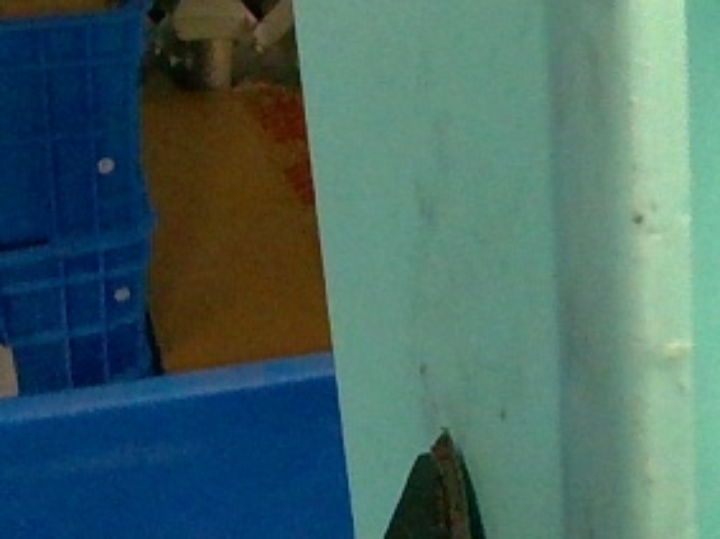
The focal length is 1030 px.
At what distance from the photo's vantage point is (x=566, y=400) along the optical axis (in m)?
0.065

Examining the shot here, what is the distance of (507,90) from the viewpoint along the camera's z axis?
0.234ft

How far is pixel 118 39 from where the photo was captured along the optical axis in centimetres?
60.0

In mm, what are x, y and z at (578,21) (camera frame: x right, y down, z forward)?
(13, -14, 59)

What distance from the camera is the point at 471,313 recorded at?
8.5 cm

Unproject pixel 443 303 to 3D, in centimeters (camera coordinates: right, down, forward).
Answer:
(0.8, 0.3, 9.3)

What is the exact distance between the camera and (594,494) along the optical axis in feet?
0.209

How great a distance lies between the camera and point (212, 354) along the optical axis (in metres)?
0.806

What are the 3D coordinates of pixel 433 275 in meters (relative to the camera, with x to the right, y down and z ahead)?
(0.007, 0.001, 0.095)

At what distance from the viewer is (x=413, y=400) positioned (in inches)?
4.23

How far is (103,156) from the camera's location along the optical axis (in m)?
0.634

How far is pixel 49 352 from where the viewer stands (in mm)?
693
